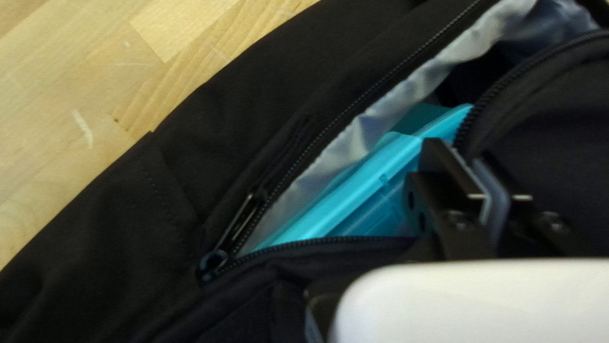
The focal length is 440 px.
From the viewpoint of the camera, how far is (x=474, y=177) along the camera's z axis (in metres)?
0.131

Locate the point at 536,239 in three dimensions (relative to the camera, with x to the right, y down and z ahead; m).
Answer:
(0.060, 0.018, 0.116)

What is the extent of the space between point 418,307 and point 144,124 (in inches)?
7.86

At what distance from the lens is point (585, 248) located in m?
0.110

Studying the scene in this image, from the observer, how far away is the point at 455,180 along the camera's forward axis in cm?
12.9

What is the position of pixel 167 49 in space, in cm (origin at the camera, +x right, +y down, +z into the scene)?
(-7.3, -6.5, 22.9)

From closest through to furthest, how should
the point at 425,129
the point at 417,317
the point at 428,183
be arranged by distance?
the point at 417,317
the point at 428,183
the point at 425,129

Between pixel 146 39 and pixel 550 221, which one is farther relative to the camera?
pixel 146 39

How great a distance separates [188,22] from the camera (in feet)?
0.752

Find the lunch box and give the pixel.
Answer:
(358, 192)

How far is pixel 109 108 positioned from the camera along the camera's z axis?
0.737 feet

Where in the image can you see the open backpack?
(163, 188)

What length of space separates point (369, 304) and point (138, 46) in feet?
0.641

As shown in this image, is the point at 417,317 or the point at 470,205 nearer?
the point at 417,317

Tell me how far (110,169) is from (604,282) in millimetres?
221

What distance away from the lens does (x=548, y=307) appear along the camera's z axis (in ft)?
0.246

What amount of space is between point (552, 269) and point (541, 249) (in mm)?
35

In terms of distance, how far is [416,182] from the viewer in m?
0.143

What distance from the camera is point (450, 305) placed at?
7.5cm
